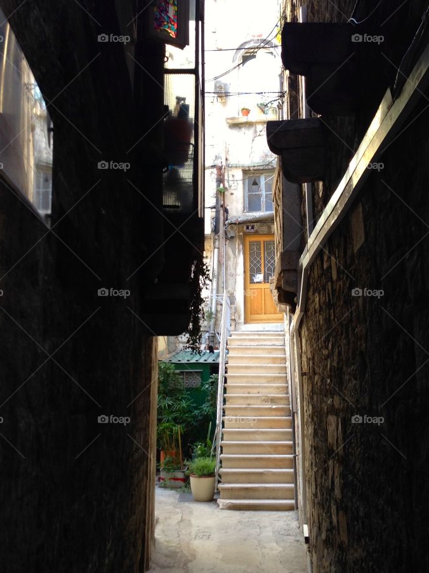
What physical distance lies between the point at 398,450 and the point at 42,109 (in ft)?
5.77

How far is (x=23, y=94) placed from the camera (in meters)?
1.66

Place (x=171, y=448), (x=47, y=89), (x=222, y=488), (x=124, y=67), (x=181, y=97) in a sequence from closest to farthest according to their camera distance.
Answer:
1. (x=47, y=89)
2. (x=124, y=67)
3. (x=181, y=97)
4. (x=222, y=488)
5. (x=171, y=448)

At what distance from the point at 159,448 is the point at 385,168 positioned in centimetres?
973

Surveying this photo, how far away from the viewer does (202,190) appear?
6615 millimetres

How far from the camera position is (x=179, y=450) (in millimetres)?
11329

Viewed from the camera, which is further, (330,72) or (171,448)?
(171,448)

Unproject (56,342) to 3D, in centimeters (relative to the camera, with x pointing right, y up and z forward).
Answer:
(-55, -19, 223)

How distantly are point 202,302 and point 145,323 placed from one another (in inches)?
44.7

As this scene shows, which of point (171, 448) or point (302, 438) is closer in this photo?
point (302, 438)

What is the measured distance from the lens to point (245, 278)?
1586 cm

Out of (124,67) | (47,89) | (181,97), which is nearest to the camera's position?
(47,89)

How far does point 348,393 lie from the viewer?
142 inches

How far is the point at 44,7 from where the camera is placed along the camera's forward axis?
1991 millimetres

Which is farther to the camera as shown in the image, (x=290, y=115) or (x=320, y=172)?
(x=290, y=115)

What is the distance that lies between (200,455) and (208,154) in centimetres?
868

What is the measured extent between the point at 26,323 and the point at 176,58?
14.8 ft

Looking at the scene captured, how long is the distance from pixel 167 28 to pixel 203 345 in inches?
433

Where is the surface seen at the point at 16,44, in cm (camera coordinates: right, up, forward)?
(-50, 61, 159)

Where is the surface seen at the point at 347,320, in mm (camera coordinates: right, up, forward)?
(762, -194, 3619)

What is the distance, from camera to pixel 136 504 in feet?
16.2

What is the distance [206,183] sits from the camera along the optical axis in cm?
1638

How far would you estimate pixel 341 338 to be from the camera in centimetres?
387
